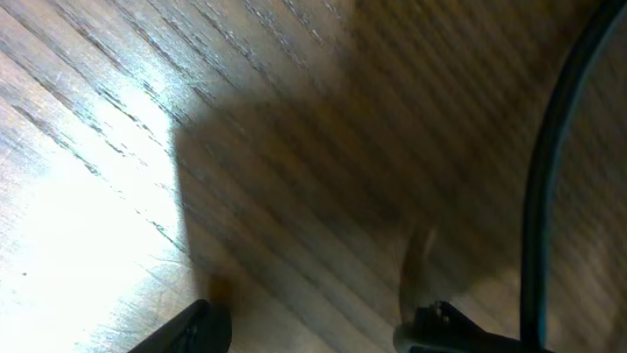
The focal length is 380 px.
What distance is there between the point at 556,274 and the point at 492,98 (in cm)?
5.5

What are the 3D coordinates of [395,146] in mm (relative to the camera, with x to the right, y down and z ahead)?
(18, -7, 84)

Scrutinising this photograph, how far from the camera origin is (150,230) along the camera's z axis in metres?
0.087

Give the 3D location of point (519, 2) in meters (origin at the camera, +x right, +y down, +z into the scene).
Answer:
(0.041, -0.034, 0.075)

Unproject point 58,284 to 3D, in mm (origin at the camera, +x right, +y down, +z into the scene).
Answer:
(-61, 26, 91)

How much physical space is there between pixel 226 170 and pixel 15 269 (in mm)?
56

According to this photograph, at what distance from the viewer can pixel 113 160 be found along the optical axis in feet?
0.265

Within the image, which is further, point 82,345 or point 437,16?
point 82,345

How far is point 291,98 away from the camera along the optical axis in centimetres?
7.9

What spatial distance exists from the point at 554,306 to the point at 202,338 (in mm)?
96

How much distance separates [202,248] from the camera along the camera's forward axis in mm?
90

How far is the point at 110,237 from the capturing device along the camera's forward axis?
87mm

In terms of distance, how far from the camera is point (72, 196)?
8.3cm

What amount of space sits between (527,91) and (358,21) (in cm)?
4.0

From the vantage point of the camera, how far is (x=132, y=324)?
0.097 metres

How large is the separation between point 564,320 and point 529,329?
0.047ft

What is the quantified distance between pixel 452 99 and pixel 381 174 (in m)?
0.022

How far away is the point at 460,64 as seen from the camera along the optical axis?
7.8cm

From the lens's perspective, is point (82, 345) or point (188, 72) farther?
point (82, 345)

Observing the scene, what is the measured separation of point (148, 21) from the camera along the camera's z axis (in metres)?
0.072

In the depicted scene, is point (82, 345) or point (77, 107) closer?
point (77, 107)
